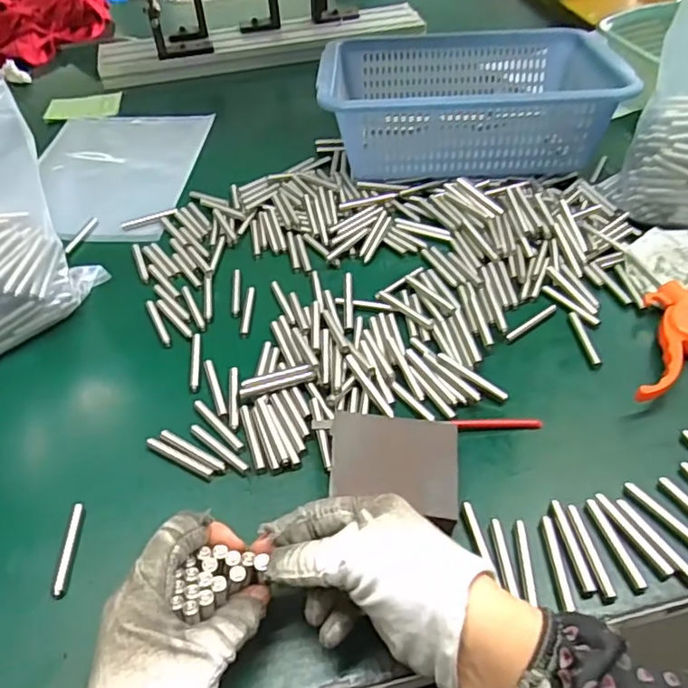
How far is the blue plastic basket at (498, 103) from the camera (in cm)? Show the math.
Endpoints: (315, 97), (643, 85)
True size: about 36.2 cm
Size in the image = sqrt((643 - 315)^2 + (97 - 85)^2) = 328 px
Focal length: about 600 px
Distance = focal length * true size / size in the image = 600 * 36.2 / 328 = 66.2 cm
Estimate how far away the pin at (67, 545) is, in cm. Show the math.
Endpoints: (80, 502), (56, 599)
True size: about 6.2 cm
Size in the image = sqrt((80 - 56)^2 + (599 - 502)^2) = 100 px
Distance = focal length * true size / size in the image = 600 * 6.2 / 100 = 37.2 cm
